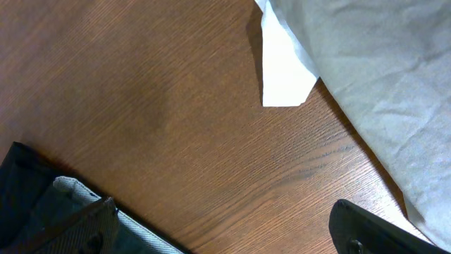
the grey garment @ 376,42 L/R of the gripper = right
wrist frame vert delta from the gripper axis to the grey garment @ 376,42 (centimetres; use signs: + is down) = -5
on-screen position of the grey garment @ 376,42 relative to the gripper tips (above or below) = above
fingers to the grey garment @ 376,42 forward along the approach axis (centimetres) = 15
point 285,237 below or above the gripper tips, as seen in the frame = below
